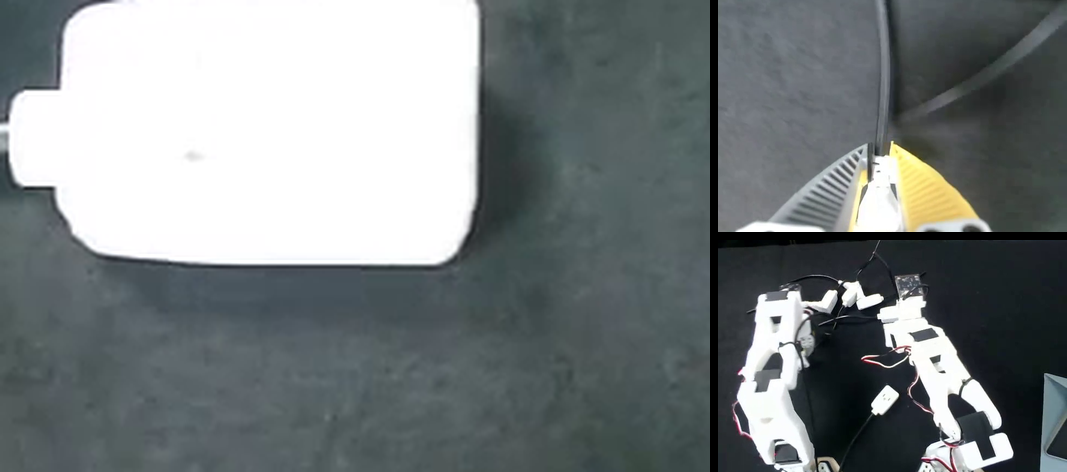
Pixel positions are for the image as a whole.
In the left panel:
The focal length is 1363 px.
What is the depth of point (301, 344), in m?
0.172
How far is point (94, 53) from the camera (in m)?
0.161
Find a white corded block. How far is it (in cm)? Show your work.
Position in the image: (266, 127)
Opposite edges: (61, 81), (479, 81)
Size in pixels = 479 − 61 = 418 px
Physical size ≈ 4.9 cm
Distance = focal length × physical size ÷ size in pixels = 1363 × 4.9 ÷ 418 = 16.0 cm
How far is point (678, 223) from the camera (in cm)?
16.9
